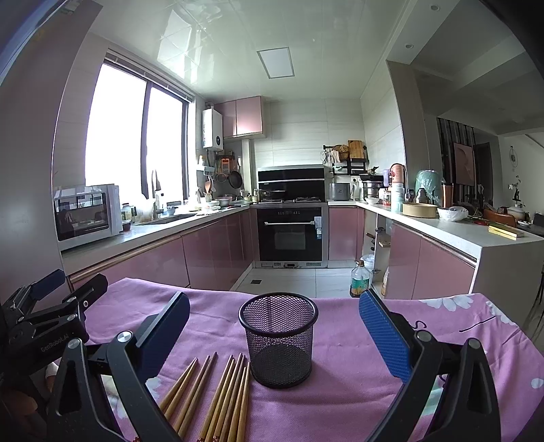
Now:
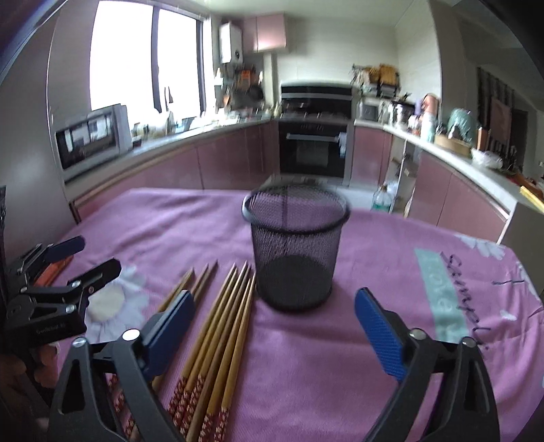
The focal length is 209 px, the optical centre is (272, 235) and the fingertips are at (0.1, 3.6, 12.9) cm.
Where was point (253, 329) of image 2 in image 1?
[252, 403]
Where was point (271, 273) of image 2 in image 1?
[263, 361]
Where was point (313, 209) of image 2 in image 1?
[290, 312]
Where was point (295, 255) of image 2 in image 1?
[280, 345]
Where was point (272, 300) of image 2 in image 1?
[265, 380]
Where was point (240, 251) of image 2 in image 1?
[234, 343]
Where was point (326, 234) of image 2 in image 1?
[302, 332]
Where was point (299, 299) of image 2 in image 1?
[286, 378]
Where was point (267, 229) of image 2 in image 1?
[257, 332]
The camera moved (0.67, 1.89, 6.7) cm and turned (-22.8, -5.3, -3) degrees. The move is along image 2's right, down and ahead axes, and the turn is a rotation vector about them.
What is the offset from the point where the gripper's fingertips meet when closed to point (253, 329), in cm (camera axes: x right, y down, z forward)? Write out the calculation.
Match in image 1: (252, 403)
Lens distortion: too large to triangulate
Depth by eye ~ 17.3 cm
Right of the camera ~ -1.7 cm
Down from the camera ~ 8.5 cm
Offset = (right, down, depth) - fingertips = (-1.7, 8.5, 17.3) - (0.1, 3.6, 12.9) = (-1.8, 4.9, 4.4) cm
Between the fingers? no
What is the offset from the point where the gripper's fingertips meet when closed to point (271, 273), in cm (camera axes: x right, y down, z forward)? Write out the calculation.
Match in image 1: (263, 361)
Lens distortion: too large to triangulate
Depth by eye ~ 17.1 cm
Right of the camera = (x - centre x) * depth / focal length = (271 - 272) * 17.1 / 209 = -0.1 cm
Down from the camera = (y - centre y) * depth / focal length = (273 - 235) * 17.1 / 209 = 3.1 cm
Offset = (right, down, depth) - fingertips = (-0.1, 3.1, 17.1) - (0.1, 3.6, 12.9) = (-0.2, -0.5, 4.2) cm
Between the fingers? no
